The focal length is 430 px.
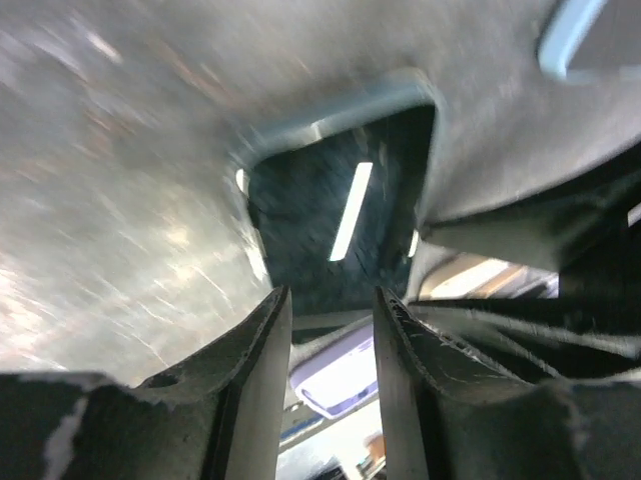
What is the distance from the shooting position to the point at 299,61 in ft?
0.384

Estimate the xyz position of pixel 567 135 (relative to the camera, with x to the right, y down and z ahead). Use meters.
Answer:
(0.142, -0.060, 0.242)

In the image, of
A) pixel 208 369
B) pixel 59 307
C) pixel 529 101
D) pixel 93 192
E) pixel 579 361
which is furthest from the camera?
pixel 529 101

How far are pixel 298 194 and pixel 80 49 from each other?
83 mm

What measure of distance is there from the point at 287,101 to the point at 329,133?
22mm

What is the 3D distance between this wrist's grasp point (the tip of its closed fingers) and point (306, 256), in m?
0.046

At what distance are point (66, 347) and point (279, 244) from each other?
85 mm

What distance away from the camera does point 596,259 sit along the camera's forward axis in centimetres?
19.6

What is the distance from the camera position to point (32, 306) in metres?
0.133

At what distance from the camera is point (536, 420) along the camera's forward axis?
3.3cm

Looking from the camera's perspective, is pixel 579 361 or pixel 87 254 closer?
pixel 87 254

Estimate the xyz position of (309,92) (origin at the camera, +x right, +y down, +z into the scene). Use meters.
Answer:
(-0.003, -0.043, 0.127)

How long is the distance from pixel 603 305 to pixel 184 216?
0.489 ft

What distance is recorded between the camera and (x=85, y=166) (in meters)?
0.109

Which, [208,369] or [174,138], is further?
[174,138]

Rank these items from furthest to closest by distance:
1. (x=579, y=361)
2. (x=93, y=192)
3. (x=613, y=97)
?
(x=613, y=97) > (x=579, y=361) > (x=93, y=192)

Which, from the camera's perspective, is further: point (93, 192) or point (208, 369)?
point (93, 192)

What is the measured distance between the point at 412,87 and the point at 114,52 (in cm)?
9.3

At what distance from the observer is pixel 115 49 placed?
0.093m

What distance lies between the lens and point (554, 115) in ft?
0.705

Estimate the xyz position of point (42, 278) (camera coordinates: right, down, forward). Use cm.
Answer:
(-8.0, 1.1, 12.8)

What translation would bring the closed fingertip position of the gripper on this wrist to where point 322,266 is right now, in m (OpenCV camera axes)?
(-0.003, -0.006, 0.057)

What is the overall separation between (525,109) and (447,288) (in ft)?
0.481

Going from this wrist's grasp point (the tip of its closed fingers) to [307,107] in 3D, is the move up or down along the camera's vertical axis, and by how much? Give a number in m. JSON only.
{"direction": "up", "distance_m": 0.059}

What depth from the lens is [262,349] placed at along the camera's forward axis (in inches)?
3.58

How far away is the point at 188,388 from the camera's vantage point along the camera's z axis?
0.067 metres

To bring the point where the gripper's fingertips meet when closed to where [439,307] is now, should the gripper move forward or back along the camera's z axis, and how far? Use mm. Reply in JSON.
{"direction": "forward", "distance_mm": 46}
